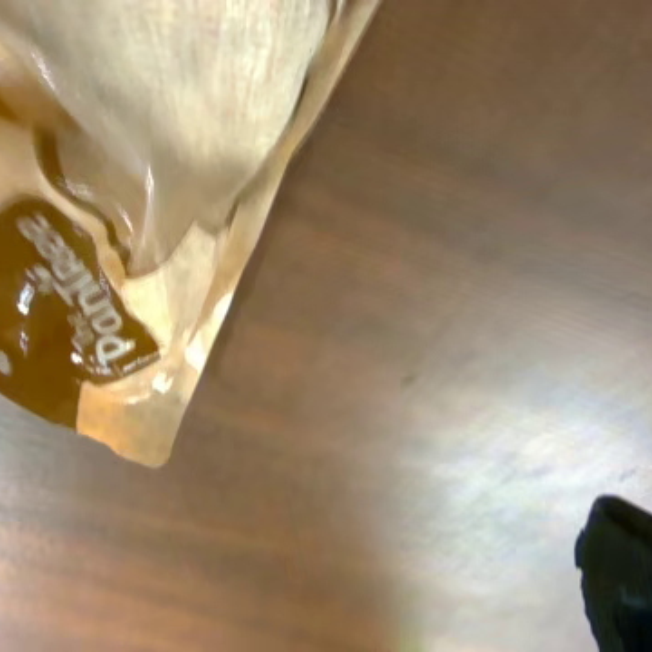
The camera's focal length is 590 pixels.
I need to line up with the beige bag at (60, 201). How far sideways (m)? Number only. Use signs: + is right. -0.065
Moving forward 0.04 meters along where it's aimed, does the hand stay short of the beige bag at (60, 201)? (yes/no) yes
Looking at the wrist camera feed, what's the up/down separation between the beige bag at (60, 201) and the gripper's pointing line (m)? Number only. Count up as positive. 0.030
